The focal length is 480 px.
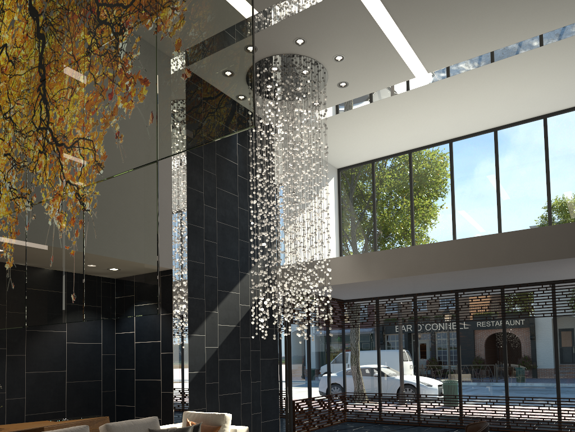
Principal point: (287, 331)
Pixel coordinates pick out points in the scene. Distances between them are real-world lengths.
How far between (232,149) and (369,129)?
2.99 m

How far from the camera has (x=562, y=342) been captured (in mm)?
8806

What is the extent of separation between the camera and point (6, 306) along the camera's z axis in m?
2.36

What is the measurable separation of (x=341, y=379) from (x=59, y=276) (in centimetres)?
942

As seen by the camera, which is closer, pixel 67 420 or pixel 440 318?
pixel 67 420

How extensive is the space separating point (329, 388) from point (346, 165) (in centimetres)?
518

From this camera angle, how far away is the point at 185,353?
710 centimetres

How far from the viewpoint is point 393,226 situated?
1069cm

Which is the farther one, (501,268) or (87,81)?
(501,268)

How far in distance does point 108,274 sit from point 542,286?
891 cm

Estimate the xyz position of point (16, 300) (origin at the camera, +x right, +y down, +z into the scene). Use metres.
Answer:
(-1.29, -0.15, 2.31)

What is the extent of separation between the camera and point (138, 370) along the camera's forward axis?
7307 millimetres

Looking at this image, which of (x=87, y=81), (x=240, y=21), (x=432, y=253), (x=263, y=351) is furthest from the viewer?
(x=263, y=351)

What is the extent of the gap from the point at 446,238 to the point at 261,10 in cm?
570

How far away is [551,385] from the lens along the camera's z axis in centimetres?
889

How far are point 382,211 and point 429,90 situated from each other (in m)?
3.00

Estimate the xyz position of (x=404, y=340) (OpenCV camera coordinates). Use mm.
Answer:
(2519, 162, 10466)

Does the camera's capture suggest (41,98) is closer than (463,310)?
Yes

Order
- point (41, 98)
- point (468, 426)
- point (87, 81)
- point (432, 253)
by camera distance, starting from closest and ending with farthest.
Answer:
point (87, 81), point (41, 98), point (468, 426), point (432, 253)

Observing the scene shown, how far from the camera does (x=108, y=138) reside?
76.8 inches

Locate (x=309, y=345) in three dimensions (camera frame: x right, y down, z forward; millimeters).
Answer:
(455, 269, 9939)

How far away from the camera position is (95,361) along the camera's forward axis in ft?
24.0

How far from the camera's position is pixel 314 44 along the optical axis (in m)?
6.90
